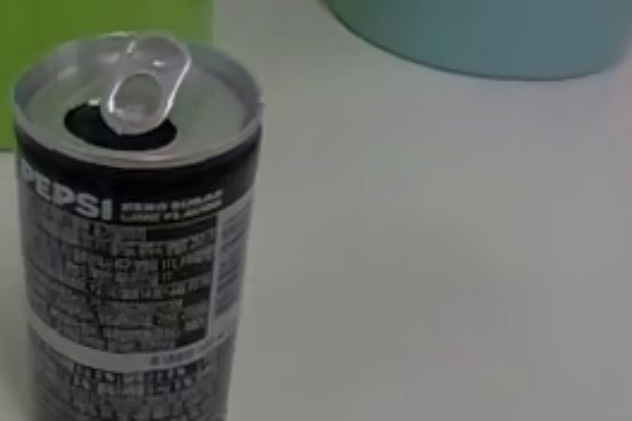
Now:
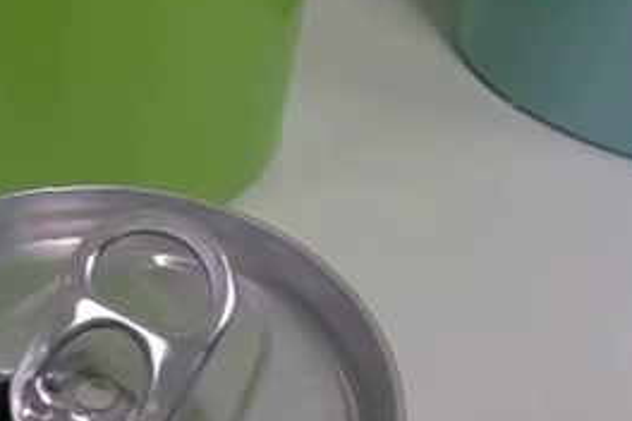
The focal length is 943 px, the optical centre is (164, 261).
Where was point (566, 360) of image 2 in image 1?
[407, 193]
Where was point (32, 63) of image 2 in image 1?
[40, 14]
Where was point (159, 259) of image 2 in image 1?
[157, 47]
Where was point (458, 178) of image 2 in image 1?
[335, 93]
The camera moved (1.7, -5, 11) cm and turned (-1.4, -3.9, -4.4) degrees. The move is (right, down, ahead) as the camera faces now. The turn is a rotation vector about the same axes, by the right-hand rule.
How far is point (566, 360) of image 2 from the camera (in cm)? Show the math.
In image 1: (407, 193)
Lens distortion: small
With the camera's turn undone = (407, 193) rotated by (1.4, 3.9, 4.4) degrees = (483, 190)
Parallax in y = 190 - 360 = -170 px
Pixels from centre = 190 - 261 = -71 px
Depth = (focal length * move down - pixels from centre * move ahead) / parallax = (943 * (-5) - (-71) * 11) / (-170) = (-4715 - (-781)) / (-170) = -3934 / (-170) = 23.1 cm
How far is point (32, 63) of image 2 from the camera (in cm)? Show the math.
In image 1: (40, 14)
Lens distortion: small
With the camera's turn undone = (40, 14) rotated by (1.4, 3.9, 4.4) degrees = (124, -16)
Parallax in x = 124 - 32 = 92 px
Pixels from centre = 124 - 164 = -40 px
Depth = (focal length * move right - pixels from centre * move ahead) / parallax = (943 * 1.7 - (-40) * 11) / 92 = (1603.1 - (-440)) / 92 = 2043.1 / 92 = 22.2 cm
